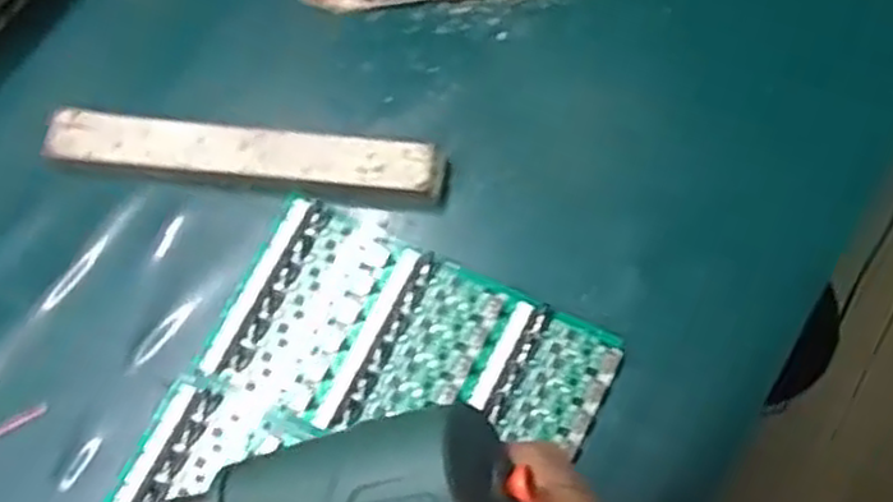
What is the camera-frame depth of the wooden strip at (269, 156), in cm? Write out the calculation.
Edge pixels: (47, 131), (444, 174)
True size parallel to the image plane ~ 20.3 cm
Apparent size = sqrt((444 - 47)**2 + (174 - 131)**2) = 399 px
Focal length ~ 870 px
Depth = focal length * true size / apparent size = 870 * 20.3 / 399 = 44.3 cm
